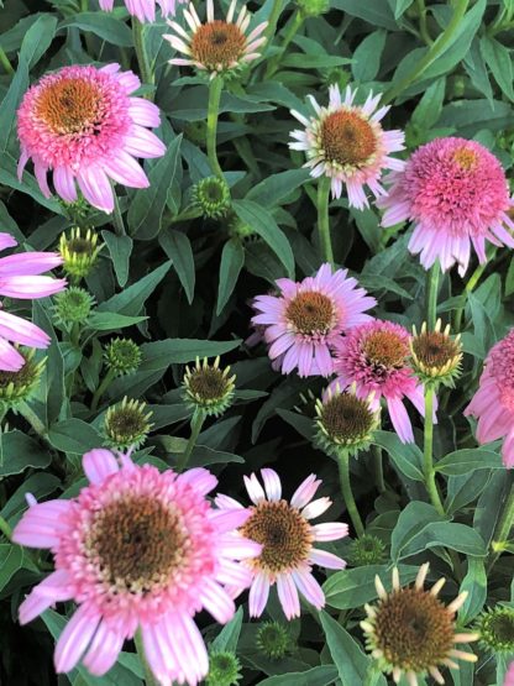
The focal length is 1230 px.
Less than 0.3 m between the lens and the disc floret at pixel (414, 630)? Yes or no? no
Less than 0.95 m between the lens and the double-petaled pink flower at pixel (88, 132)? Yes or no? yes
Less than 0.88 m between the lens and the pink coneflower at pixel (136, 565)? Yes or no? yes
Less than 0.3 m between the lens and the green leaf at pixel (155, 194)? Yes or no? no
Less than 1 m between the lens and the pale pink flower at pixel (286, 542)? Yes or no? yes
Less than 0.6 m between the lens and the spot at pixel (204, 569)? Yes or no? yes
